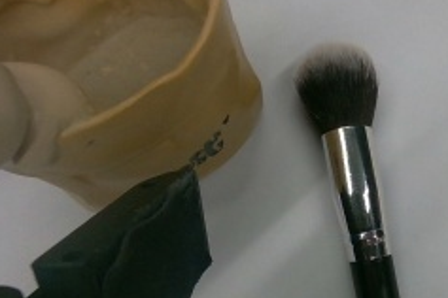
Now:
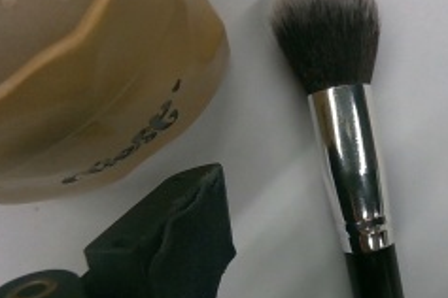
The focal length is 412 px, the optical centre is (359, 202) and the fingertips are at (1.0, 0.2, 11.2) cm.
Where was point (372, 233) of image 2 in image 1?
[372, 244]
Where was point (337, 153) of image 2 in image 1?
[343, 178]
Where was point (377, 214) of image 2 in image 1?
[376, 228]
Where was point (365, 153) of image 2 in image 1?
[366, 178]
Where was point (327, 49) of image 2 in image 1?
[337, 99]
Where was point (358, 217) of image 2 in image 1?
[360, 231]
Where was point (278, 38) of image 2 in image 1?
[301, 93]
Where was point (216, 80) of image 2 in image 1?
[253, 122]
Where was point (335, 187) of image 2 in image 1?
[342, 207]
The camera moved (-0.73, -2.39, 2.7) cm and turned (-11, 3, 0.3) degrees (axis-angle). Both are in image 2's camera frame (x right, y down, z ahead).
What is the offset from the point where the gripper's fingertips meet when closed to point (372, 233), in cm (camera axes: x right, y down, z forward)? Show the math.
In image 1: (372, 244)
Lens distortion: small
Without the rotation = (372, 244) rotated by (11, -3, -0.3) degrees = (350, 165)
Parallax in y = 165 − 233 = -68 px
Pixels from centre = 165 − 202 = -37 px
Depth = (focal length × move down − pixels from centre × move ahead) ÷ parallax = (412 × (-2.39) − (-37) × 2.7) ÷ (-68) = (-984.68 − (-99.9)) ÷ (-68) = -884.78 ÷ (-68) = 13.0 cm
Right of the camera = (x − centre x) × depth ÷ focal length = (372 − 359) × 13.0 ÷ 412 = 0.4 cm
Down from the camera = (y − centre y) × depth ÷ focal length = (233 − 202) × 13.0 ÷ 412 = 1.0 cm
From the fingertips = (right, down, depth) − fingertips = (0.4, 1.0, 13.0) − (1.0, 0.2, 11.2) = (-0.6, 0.8, 1.8) cm
Would closing now pinch that exact spot? no
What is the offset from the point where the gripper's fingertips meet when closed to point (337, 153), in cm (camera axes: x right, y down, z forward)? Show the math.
In image 1: (343, 178)
Lens distortion: small
Without the rotation = (343, 178) rotated by (11, -3, -0.3) degrees = (320, 97)
Parallax in y = 97 − 153 = -56 px
Pixels from centre = 97 − 202 = -105 px
Depth = (focal length × move down − pixels from centre × move ahead) ÷ parallax = (412 × (-2.39) − (-105) × 2.7) ÷ (-56) = (-984.68 − (-283.5)) ÷ (-56) = -701.18 ÷ (-56) = 12.5 cm
Right of the camera = (x − centre x) × depth ÷ focal length = (337 − 359) × 12.5 ÷ 412 = -0.7 cm
Down from the camera = (y − centre y) × depth ÷ focal length = (153 − 202) × 12.5 ÷ 412 = -1.5 cm
From the fingertips = (right, down, depth) − fingertips = (-0.7, -1.5, 12.5) − (1.0, 0.2, 11.2) = (-1.7, -1.7, 1.3) cm
Would closing now pinch that exact spot? no
